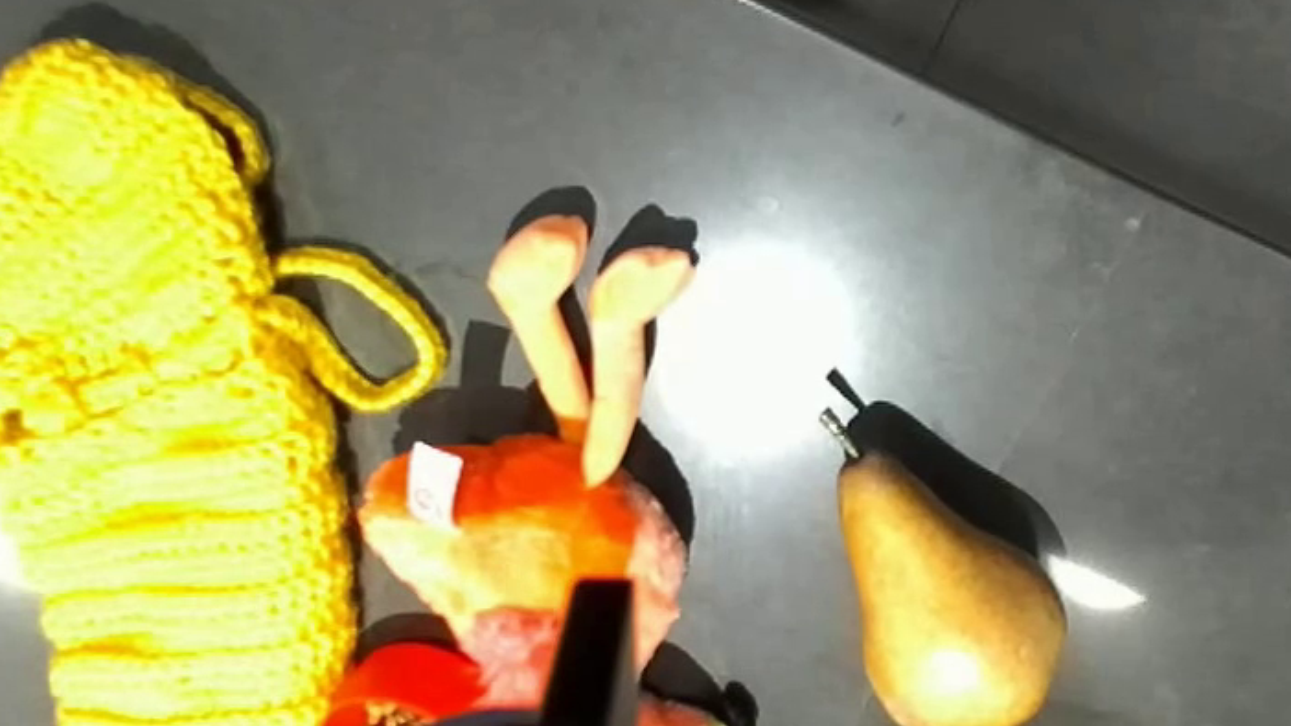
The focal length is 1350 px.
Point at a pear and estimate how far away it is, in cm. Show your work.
Position in the image: (964, 616)
Edge pixels: (856, 584), (1027, 555)
Size in pixels = √((1027 - 856)² + (584 - 555)²) = 173 px
Real size ≈ 5.6 cm
Distance = focal length × real size / size in pixels = 1350 × 5.6 / 173 = 43.7 cm
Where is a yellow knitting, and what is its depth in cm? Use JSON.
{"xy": [48, 263], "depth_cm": 43.4}
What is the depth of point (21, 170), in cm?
42.9
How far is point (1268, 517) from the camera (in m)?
0.466
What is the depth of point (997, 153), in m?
0.428
